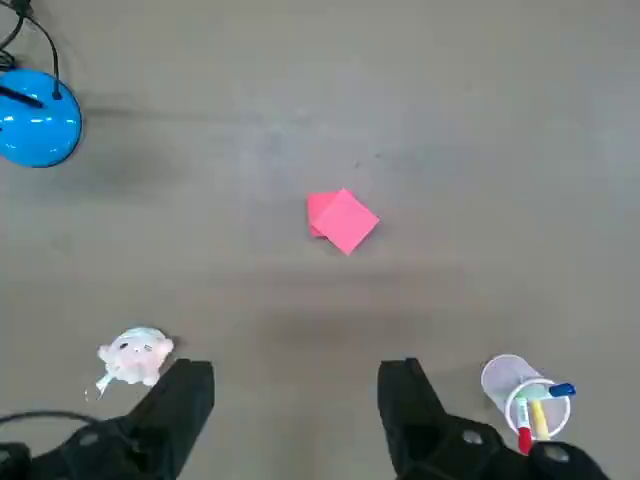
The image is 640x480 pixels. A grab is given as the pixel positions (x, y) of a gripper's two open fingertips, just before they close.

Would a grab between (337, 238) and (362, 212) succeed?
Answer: No

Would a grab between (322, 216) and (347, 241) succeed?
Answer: No

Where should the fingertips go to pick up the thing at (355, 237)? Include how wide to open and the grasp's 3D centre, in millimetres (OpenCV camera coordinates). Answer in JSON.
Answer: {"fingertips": [[318, 198], [367, 241]], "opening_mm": 85, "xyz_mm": [26, -32, 503]}

